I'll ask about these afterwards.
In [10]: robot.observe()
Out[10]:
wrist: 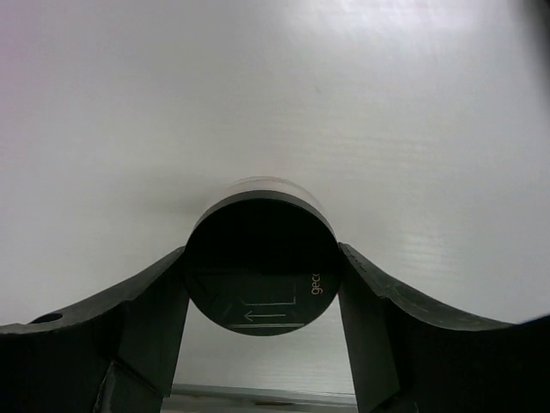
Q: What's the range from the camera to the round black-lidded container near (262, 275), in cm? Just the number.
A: 12.7
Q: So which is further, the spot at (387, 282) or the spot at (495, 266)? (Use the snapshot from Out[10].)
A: spot at (495, 266)
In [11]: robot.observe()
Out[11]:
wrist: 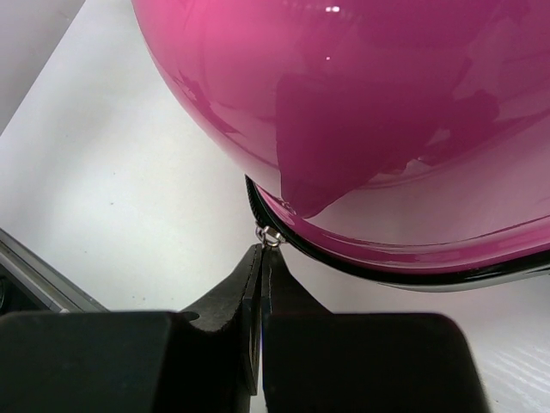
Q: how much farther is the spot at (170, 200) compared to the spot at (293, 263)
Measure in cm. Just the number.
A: 7.7
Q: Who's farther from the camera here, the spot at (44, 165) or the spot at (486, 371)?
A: spot at (44, 165)
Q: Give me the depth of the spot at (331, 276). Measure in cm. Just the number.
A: 23.8
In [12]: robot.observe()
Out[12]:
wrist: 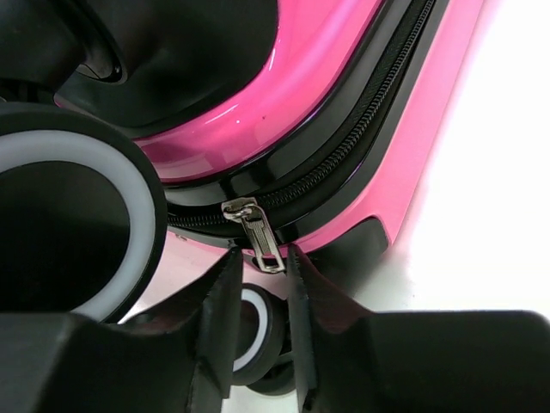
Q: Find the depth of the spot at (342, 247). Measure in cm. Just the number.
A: 15.9
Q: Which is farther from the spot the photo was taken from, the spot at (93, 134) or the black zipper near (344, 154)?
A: black zipper near (344, 154)
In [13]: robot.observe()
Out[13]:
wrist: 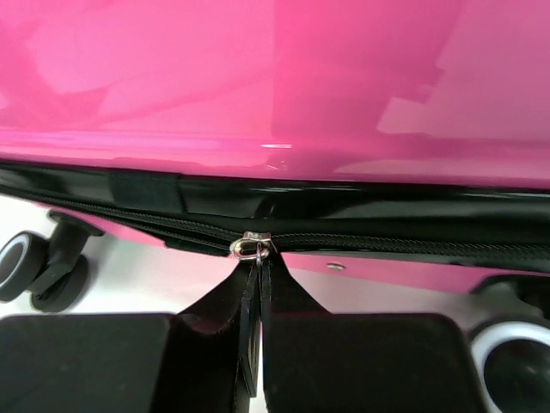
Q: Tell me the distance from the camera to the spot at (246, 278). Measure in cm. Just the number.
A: 10.3
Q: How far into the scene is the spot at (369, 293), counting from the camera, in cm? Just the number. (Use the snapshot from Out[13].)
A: 21.7
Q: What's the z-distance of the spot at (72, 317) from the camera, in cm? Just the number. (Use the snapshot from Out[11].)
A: 3.3
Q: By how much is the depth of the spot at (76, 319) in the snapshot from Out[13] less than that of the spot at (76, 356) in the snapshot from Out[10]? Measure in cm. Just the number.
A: 2.8
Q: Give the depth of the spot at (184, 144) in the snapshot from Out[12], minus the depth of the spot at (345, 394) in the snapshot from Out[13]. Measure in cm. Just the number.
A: 8.0
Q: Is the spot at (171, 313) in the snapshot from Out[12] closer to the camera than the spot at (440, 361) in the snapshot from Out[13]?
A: Nope.
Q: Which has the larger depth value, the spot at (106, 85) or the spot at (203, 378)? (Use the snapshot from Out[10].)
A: spot at (203, 378)
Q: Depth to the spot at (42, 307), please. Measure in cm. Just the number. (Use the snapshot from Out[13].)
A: 27.4
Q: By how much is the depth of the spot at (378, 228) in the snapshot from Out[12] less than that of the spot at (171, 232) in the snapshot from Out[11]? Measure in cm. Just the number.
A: 14.0
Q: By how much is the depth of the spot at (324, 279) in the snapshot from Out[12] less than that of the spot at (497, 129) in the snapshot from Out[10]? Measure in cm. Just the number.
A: 7.9
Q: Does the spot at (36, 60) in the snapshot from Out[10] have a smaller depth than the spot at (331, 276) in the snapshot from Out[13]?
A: Yep.
